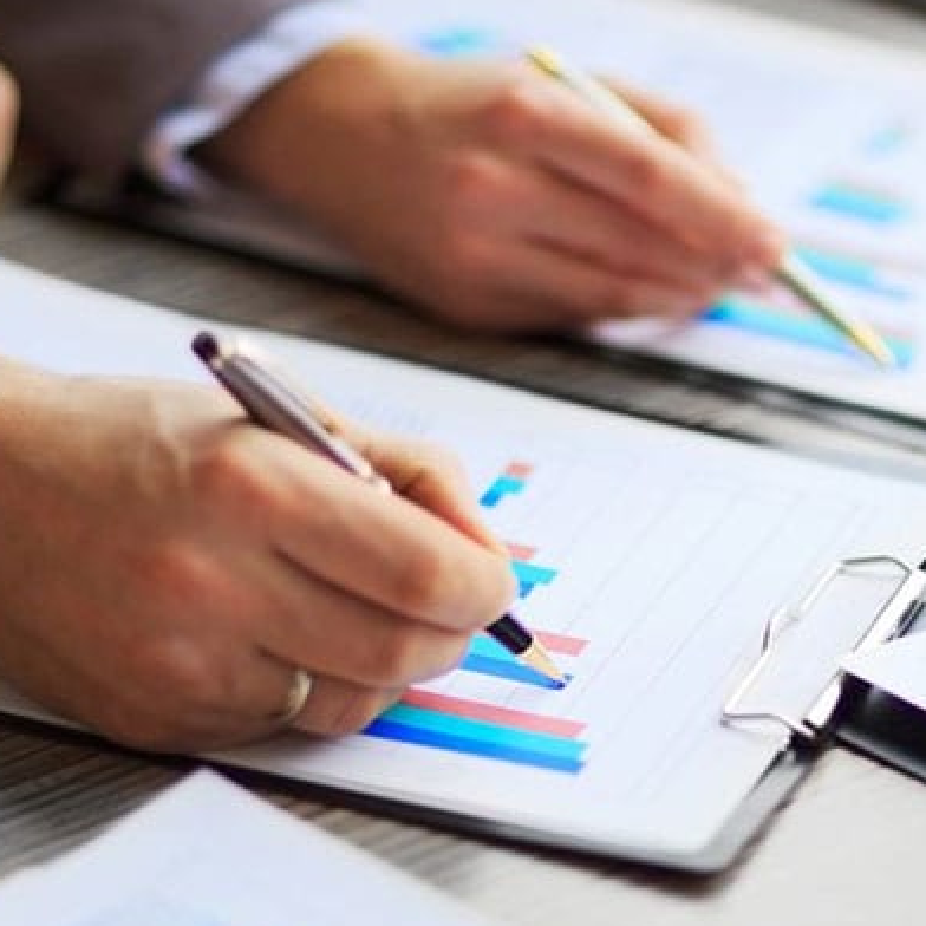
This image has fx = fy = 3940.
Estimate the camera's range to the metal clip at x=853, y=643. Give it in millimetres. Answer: 970 millimetres.
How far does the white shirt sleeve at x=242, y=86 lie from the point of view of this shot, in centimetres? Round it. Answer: 119 centimetres.
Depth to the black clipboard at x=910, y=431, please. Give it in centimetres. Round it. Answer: 108 centimetres.
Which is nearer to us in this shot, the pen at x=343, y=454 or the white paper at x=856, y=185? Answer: The pen.
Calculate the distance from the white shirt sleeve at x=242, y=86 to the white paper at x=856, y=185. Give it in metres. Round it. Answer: 0.19 metres.
